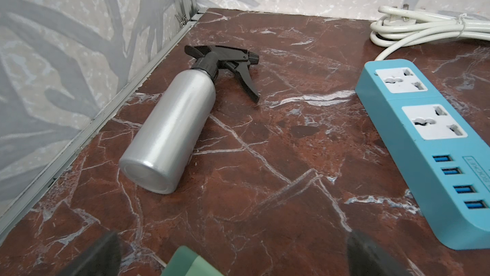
[request] Which side of the blue power strip is its far side from the gripper, left or right, as the camera sees it?
[reply] right
[request] From the wrist camera's view, which side of the blue power strip faces toward the gripper: right or left?
[reply] left
